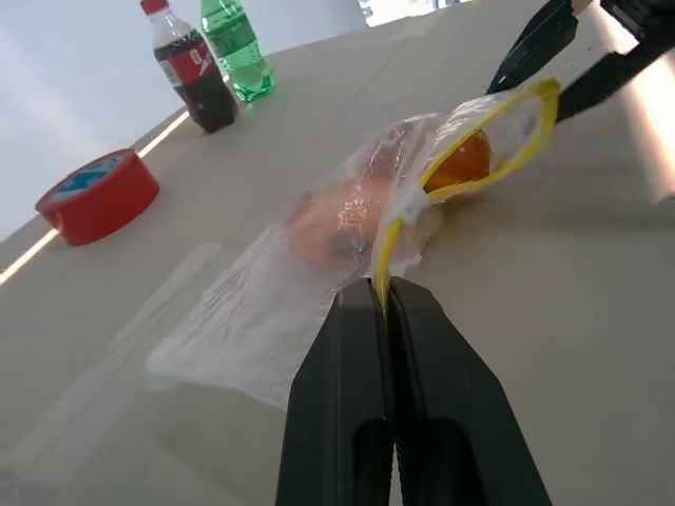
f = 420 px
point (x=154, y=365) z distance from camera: 0.229 metres
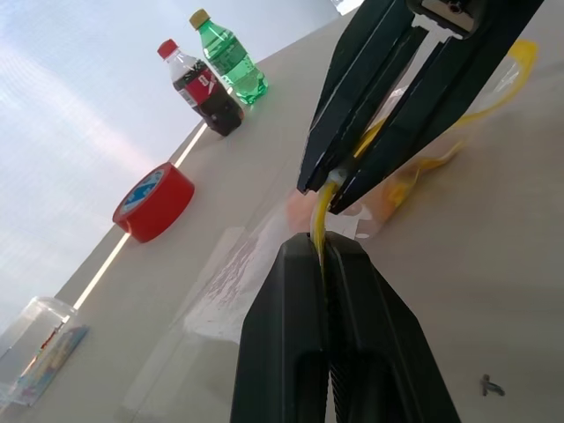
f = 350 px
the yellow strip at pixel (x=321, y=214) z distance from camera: 0.084 metres
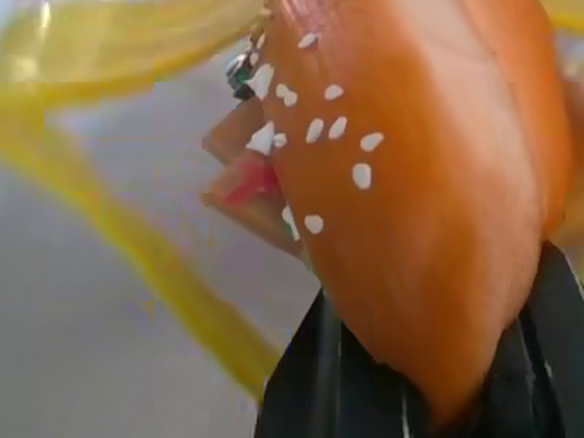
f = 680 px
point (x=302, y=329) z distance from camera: 0.068 metres
